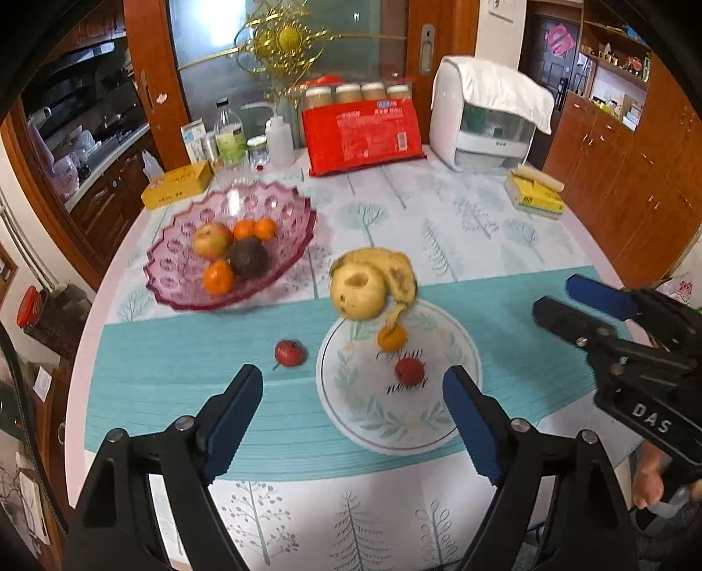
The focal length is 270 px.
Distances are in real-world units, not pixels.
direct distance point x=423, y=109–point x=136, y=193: 168.5cm
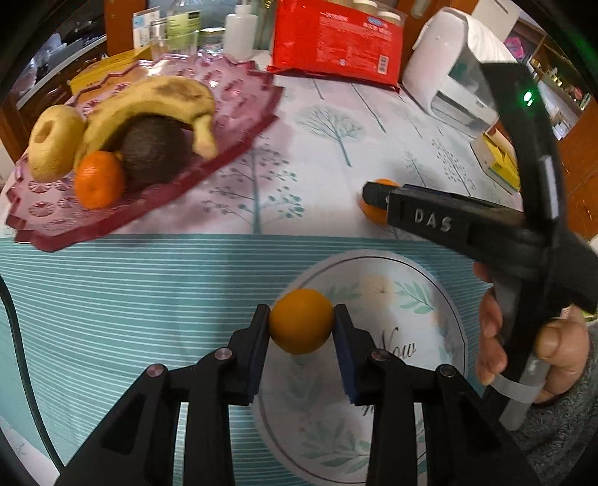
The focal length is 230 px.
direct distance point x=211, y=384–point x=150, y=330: 9.5cm
